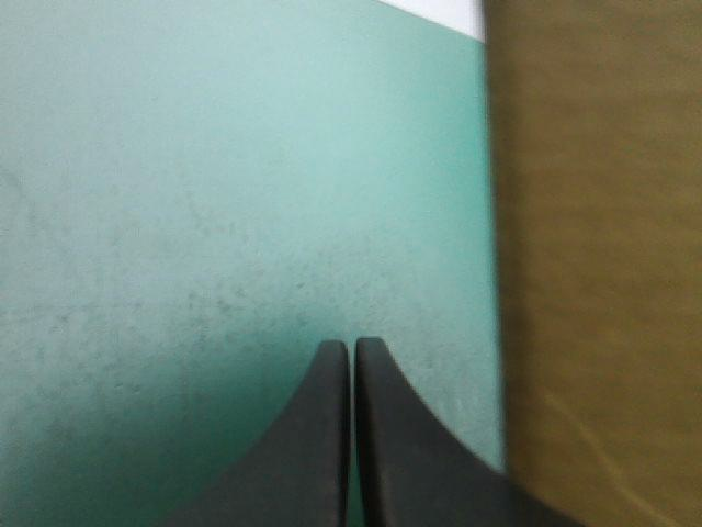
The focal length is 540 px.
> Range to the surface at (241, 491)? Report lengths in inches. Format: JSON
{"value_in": 2.6}
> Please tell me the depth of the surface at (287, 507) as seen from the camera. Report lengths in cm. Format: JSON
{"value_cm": 6.1}
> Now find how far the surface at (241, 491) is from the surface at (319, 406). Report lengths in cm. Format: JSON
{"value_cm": 2.4}
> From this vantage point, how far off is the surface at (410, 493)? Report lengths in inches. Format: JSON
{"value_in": 2.5}
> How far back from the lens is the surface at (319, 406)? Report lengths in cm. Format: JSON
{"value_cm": 8.7}
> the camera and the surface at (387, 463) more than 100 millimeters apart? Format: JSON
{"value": false}
